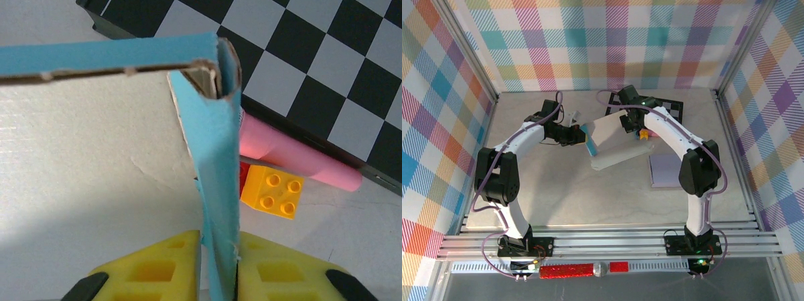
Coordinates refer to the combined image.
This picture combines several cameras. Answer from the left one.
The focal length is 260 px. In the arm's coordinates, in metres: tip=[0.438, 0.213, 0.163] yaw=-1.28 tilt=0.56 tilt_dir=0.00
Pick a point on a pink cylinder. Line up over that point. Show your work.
Pink cylinder: pixel (298, 159)
Spot straight below the gripper: (190, 203)
Offset right in the picture ≈ 0.092 m
Offset up in the picture ≈ 0.032 m
Picture right, in the arm's axes = (cos(yaw), sin(yaw)) = (cos(-1.28), sin(-1.28)) = (0.287, -0.958)
Picture up, in the arm's axes = (-sin(yaw), cos(yaw)) = (0.958, 0.287)
Move = offset right · picture right + offset up · picture up = 0.092 · (0.287, -0.958) + 0.032 · (0.958, 0.287) = (0.057, -0.079) m
Goal = tip + move = (0.438, 0.213) + (0.057, -0.079) = (0.495, 0.134) m
Distance to move = √(0.057² + (-0.079)²) = 0.097 m
Already lined up (within 0.02 m)? 0.097 ≥ 0.02, so no
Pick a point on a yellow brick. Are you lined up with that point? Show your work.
Yellow brick: pixel (271, 192)
Spot straight below the gripper: (190, 203)
Offset right in the picture ≈ 0.057 m
Offset up in the picture ≈ 0.008 m
Picture right, in the arm's axes = (cos(yaw), sin(yaw)) = (cos(-1.28), sin(-1.28)) = (0.287, -0.958)
Picture up, in the arm's axes = (-sin(yaw), cos(yaw)) = (0.958, 0.287)
Move = offset right · picture right + offset up · picture up = 0.057 · (0.287, -0.958) + 0.008 · (0.958, 0.287) = (0.024, -0.052) m
Goal = tip + move = (0.438, 0.213) + (0.024, -0.052) = (0.462, 0.161) m
Distance to move = √(0.024² + (-0.052)²) = 0.057 m
Lined up (within 0.02 m)? 0.057 ≥ 0.02, so no
